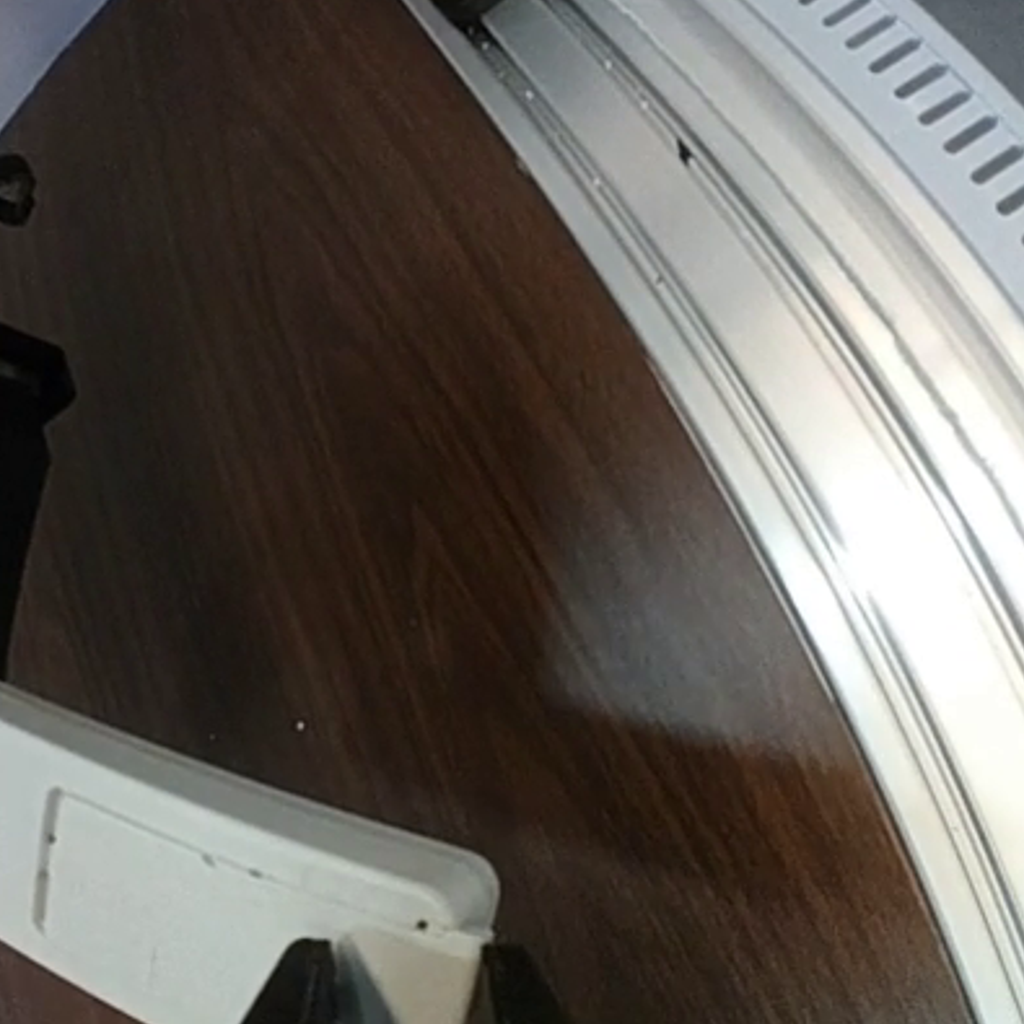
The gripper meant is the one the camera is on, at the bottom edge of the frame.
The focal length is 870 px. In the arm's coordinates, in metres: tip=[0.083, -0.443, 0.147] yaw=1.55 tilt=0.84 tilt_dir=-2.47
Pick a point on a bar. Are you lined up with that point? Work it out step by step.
Bar: at (120, 841)
Where the gripper would land if lowered vertically: (407, 978)
Gap right in the picture: about -0.036 m
Gap up in the picture: about 0.013 m
Picture right, in the arm's axes = (cos(yaw), sin(yaw)) = (cos(1.55), sin(1.55)) = (0.021, 1.000)
Picture up, in the arm's axes = (-sin(yaw), cos(yaw)) = (-1.000, 0.021)
Move = gap right * picture right + gap up * picture up = -0.036 * (0.021, 1.000) + 0.013 * (-1.000, 0.021) = (-0.014, -0.036) m
Target = tip + move = (0.083, -0.443) + (-0.014, -0.036) = (0.069, -0.479) m
Distance to move = sqrt((-0.014)^2 + (-0.036)^2) = 0.039 m
Lined up (within 0.02 m)? 0.039 >= 0.02, so no
